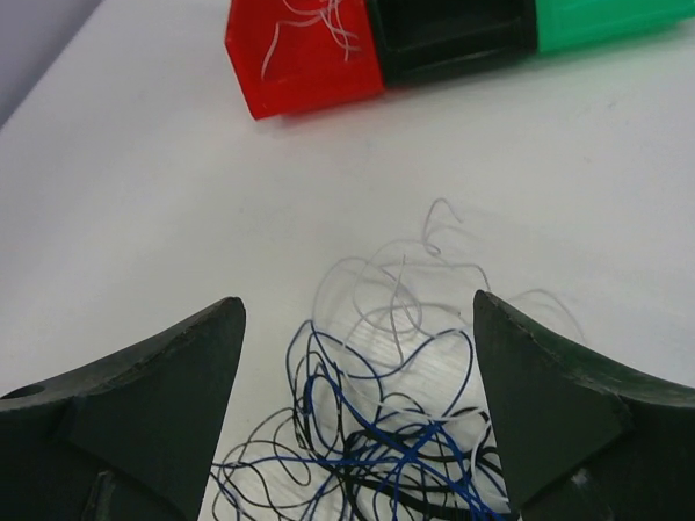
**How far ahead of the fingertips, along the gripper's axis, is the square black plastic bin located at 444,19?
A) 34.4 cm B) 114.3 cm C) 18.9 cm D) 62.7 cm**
A

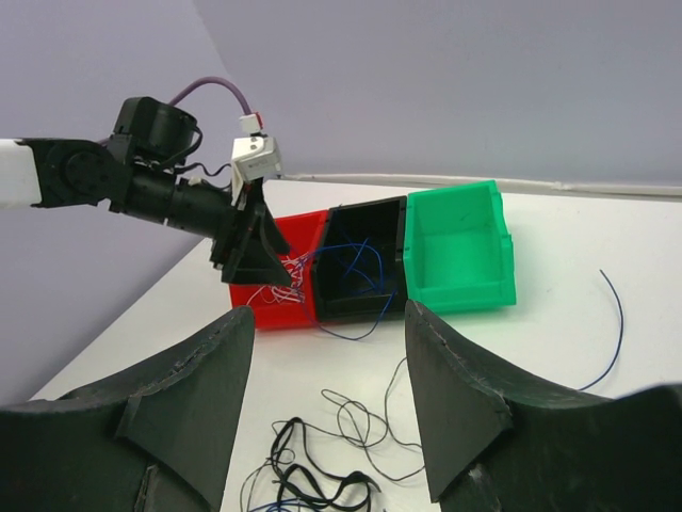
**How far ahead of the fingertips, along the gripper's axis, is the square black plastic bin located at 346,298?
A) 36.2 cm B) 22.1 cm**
B

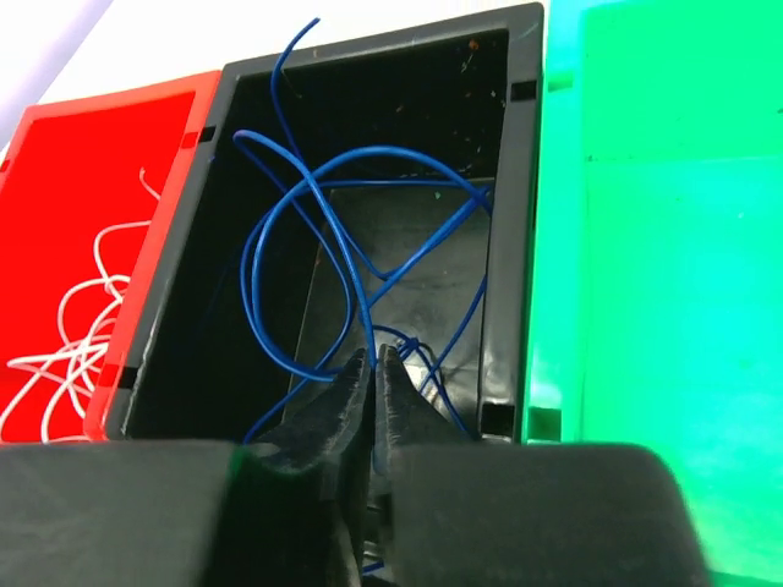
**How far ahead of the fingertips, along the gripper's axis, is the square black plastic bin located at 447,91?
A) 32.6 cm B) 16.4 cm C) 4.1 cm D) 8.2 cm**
D

